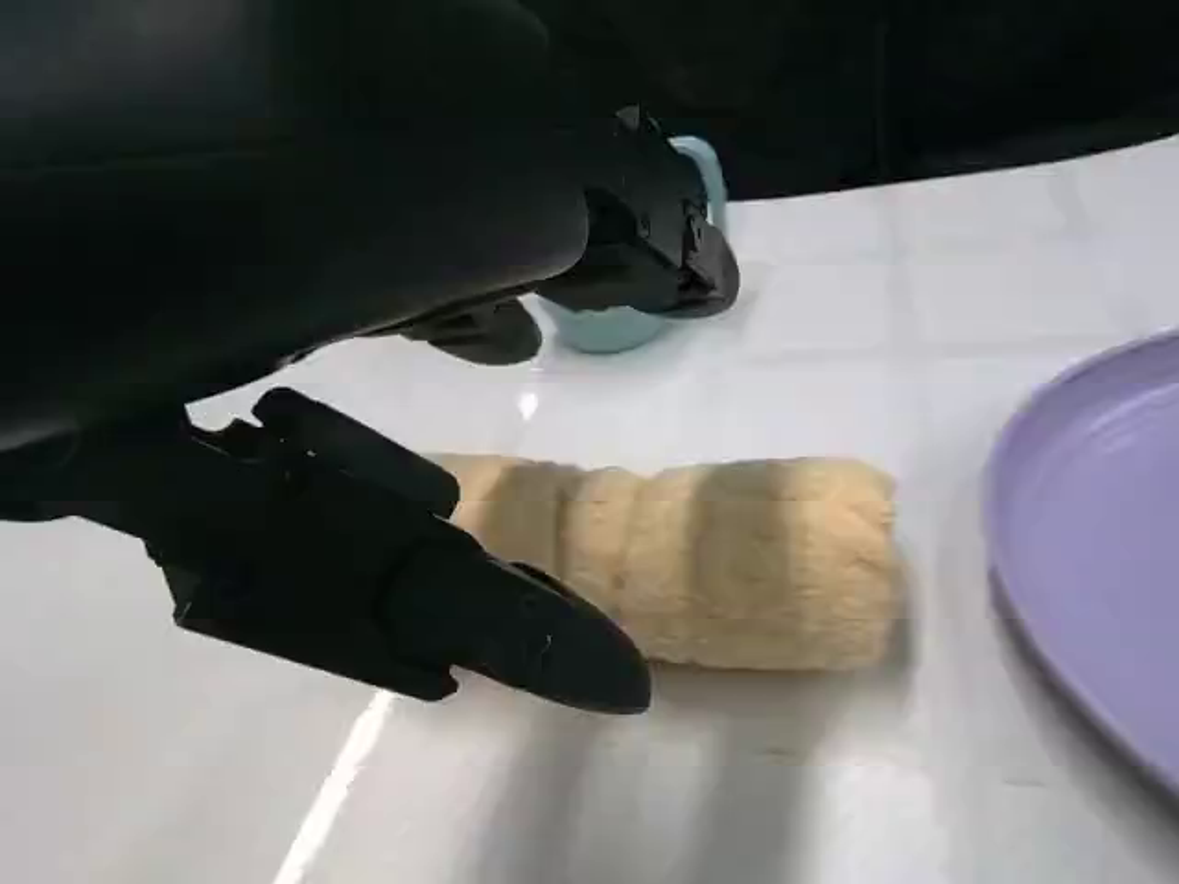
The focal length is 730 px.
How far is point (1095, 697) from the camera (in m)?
0.171
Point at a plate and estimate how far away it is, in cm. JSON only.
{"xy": [1106, 535], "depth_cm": 21.6}
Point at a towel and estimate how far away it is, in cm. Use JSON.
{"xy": [719, 562], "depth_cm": 19.5}
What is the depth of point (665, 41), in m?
0.658
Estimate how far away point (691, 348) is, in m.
0.366
